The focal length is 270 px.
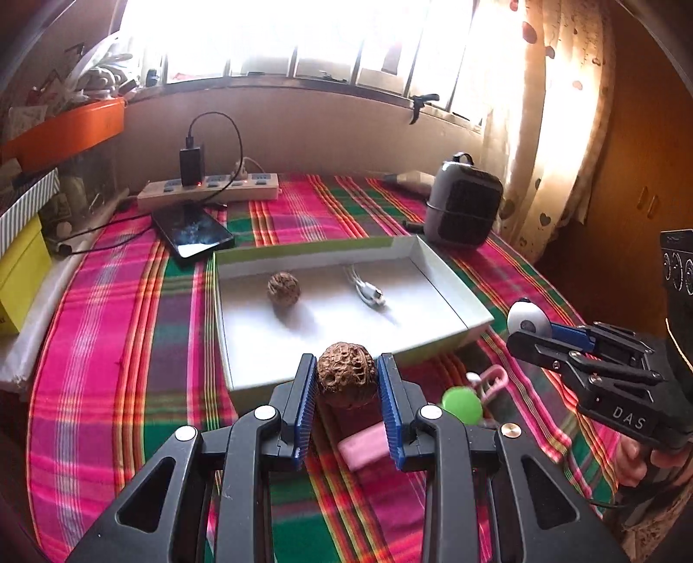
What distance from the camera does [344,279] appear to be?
288 mm

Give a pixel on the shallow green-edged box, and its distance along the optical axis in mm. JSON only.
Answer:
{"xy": [433, 351], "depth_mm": 219}

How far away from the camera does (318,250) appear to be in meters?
0.281

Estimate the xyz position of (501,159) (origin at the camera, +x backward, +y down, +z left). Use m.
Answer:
(-0.498, -0.320, -0.368)

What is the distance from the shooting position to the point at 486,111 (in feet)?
1.543

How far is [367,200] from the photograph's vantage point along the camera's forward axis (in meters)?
0.484

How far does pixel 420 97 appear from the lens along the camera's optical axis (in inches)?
20.23

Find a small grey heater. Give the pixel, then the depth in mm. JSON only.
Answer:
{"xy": [464, 204], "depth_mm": 345}

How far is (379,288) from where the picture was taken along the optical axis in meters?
0.290

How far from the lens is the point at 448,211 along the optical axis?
1.151 feet

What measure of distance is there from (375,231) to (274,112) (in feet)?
1.142

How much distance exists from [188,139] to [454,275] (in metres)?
0.452

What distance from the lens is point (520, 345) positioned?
0.143 m

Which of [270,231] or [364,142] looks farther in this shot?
[364,142]

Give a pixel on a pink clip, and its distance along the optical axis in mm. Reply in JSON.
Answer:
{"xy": [494, 377], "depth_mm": 211}

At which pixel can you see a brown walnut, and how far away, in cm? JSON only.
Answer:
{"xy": [345, 380], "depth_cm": 10.6}

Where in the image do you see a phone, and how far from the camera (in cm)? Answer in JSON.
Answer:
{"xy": [193, 232], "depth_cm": 29.6}

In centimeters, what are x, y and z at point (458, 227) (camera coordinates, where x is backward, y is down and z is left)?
(-36.7, -10.0, -16.7)

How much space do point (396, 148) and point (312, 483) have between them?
677mm

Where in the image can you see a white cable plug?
[368, 295]

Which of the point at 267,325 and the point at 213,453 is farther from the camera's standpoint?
the point at 267,325

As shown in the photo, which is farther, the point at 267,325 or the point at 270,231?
the point at 270,231

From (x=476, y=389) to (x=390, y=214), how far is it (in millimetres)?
342
